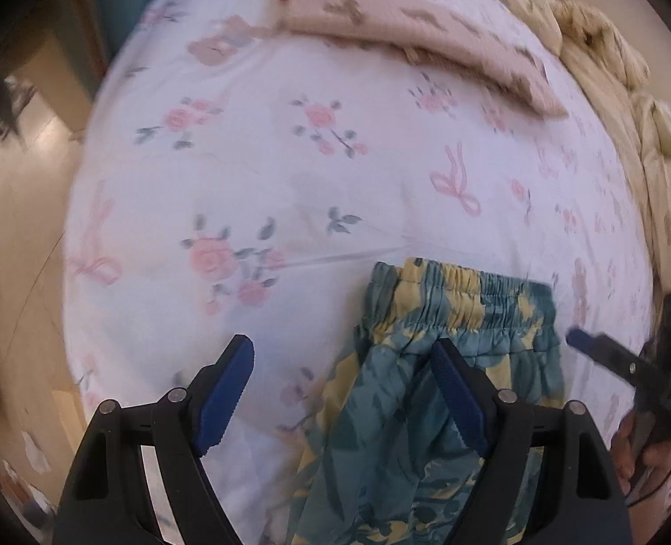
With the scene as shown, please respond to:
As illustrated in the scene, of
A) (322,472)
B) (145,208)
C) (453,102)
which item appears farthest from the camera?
(453,102)

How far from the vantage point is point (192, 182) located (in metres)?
0.137

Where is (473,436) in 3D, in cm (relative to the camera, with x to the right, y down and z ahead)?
(4.2, 5.0, 6.6)

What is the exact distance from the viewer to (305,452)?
0.120 meters

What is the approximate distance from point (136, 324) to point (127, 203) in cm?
7.0

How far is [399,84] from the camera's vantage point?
0.615 ft

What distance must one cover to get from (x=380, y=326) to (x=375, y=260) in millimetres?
45

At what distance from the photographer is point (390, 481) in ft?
0.363

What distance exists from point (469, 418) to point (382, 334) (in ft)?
0.203

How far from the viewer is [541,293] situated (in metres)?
0.150

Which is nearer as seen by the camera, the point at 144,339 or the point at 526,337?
the point at 144,339

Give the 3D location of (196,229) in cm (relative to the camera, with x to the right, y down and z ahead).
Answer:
(-7.5, -2.3, 13.5)

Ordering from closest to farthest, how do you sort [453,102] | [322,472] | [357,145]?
1. [322,472]
2. [357,145]
3. [453,102]

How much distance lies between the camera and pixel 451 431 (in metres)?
0.115

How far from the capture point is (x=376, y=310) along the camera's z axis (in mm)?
135

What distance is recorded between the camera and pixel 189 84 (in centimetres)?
14.0

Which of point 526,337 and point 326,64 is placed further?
point 326,64

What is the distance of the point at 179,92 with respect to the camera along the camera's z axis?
0.137 m

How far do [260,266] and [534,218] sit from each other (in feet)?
0.813

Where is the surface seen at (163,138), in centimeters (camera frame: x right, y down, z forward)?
(-10.8, -8.4, 13.3)

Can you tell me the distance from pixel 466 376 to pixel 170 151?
0.627ft

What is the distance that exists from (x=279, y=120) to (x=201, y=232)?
86mm

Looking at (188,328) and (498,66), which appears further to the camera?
(498,66)
